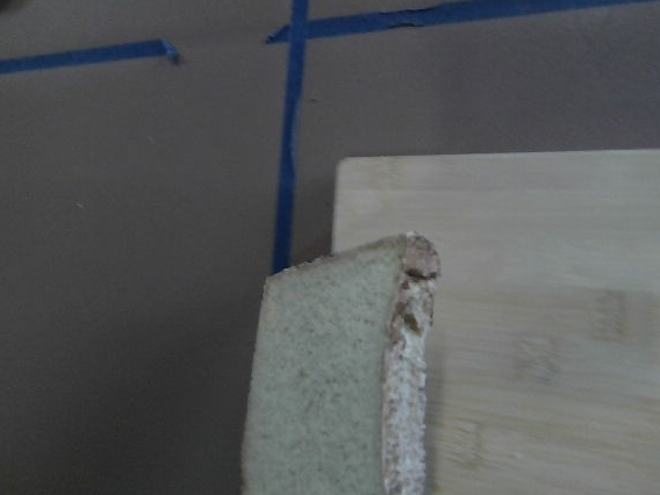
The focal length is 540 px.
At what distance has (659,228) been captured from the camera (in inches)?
7.74

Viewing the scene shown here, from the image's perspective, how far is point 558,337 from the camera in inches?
8.07

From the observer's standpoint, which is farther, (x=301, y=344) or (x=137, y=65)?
(x=137, y=65)

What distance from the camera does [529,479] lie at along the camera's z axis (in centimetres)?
20.4

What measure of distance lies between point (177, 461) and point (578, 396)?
0.205 m

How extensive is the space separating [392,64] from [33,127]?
0.796 ft

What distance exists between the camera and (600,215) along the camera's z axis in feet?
0.673

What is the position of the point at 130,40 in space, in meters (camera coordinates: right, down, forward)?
(-0.121, -0.126, 0.328)

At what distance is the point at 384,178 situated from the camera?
9.56 inches

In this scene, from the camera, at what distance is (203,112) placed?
0.991 feet

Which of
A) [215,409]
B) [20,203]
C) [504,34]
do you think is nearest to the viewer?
[504,34]

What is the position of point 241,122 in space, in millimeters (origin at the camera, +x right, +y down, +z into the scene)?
(-48, -68, 292)

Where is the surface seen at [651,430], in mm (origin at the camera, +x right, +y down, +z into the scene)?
(115, 66, 190)

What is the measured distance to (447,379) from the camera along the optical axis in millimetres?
220

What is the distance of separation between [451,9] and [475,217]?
0.102 metres

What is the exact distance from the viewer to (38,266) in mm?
341

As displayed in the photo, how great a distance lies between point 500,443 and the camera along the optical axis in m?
0.209

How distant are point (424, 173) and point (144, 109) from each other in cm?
17.9

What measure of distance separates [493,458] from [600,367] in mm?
54

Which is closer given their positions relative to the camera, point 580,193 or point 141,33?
point 580,193

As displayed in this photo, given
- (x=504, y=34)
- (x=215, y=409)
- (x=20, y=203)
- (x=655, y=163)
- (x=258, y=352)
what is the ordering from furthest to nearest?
1. (x=20, y=203)
2. (x=215, y=409)
3. (x=504, y=34)
4. (x=655, y=163)
5. (x=258, y=352)

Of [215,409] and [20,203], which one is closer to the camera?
[215,409]
